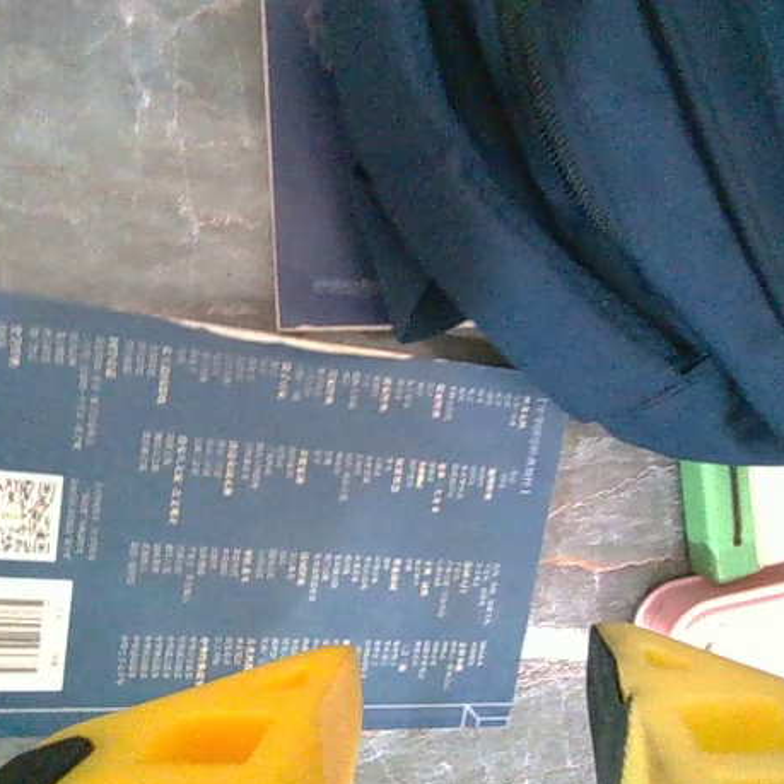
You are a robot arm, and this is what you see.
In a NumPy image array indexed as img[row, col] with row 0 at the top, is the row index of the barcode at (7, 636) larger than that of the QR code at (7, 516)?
Yes
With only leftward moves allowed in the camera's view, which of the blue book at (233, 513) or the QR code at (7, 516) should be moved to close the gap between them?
The blue book
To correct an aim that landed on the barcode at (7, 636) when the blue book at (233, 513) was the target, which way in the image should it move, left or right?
Right
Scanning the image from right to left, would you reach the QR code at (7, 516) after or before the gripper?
After
